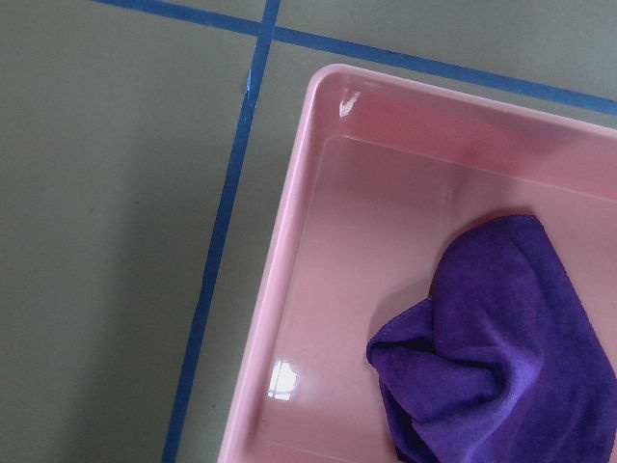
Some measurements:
Tell me the distance between the camera and pixel <278, 287>. Answer in inches. Return JSON.
Answer: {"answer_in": 10.2}
Tell me the distance between the camera and pixel <539, 273>. Answer in inches. Return JSON.
Answer: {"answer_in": 11.8}
Tell me the distance between the camera and pixel <319, 36>. Answer in inches. Return JSON.
Answer: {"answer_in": 12.5}
Tell me the distance between the camera and pixel <399, 40>. Answer in inches. Return JSON.
Answer: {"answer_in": 12.5}
Tell me the distance between the camera and pixel <283, 26>. Answer in inches. Return JSON.
Answer: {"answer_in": 12.5}
